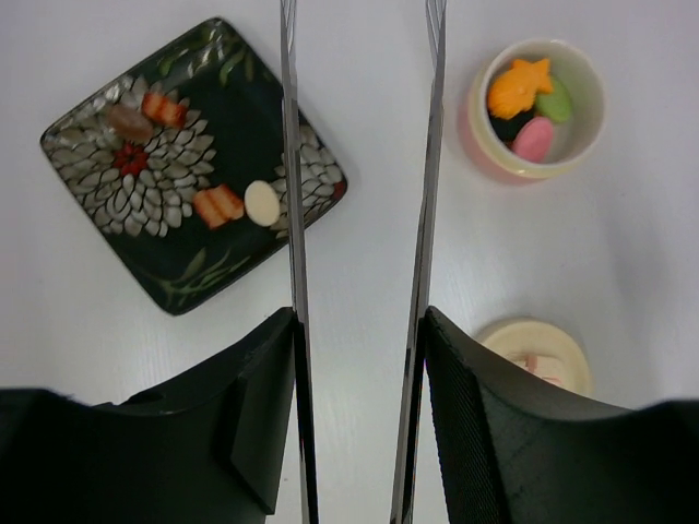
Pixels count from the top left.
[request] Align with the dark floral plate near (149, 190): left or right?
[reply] left
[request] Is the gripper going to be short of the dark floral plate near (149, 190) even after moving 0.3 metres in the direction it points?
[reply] no
